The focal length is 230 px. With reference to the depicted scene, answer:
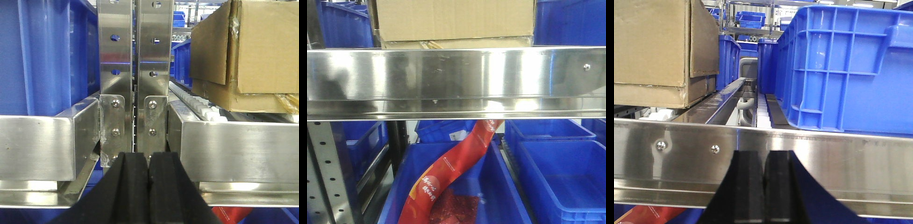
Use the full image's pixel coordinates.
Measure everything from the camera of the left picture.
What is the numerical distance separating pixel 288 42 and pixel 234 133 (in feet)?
0.70

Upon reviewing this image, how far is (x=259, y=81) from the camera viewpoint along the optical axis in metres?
0.33

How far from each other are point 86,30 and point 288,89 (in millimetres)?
339

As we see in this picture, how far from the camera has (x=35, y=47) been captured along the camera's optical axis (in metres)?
0.27

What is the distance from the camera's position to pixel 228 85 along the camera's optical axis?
34.1 centimetres

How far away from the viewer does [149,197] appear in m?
0.08

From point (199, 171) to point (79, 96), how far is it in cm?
23.4

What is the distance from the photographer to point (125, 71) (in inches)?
13.04

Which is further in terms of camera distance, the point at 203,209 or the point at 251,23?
the point at 251,23

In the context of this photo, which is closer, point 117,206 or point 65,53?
point 117,206

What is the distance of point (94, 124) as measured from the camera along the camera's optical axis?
1.080 ft

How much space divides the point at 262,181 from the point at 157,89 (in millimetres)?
182

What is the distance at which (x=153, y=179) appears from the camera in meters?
0.09

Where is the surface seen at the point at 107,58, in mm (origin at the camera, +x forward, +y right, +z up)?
(324, -51, 61)

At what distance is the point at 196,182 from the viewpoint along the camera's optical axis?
0.26 metres

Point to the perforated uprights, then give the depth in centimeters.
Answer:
[145, 56], 33.9 centimeters

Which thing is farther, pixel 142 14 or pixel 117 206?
pixel 142 14

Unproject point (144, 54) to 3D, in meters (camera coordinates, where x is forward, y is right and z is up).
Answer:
(0.339, 0.000, 0.069)
